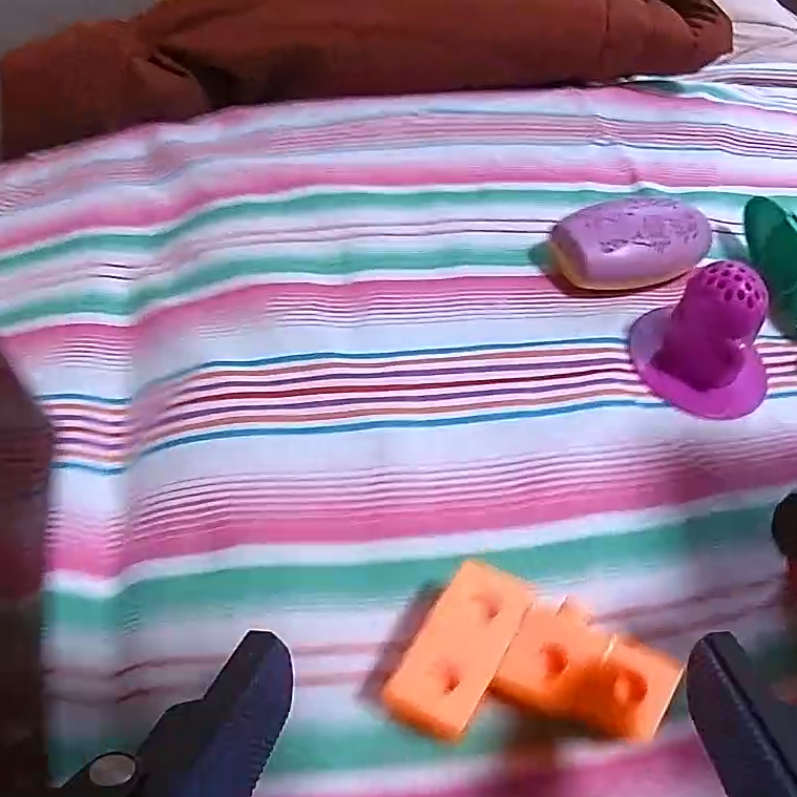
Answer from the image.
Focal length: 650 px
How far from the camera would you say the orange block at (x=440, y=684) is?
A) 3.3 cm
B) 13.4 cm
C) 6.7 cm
B
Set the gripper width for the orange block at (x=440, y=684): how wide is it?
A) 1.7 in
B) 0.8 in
B
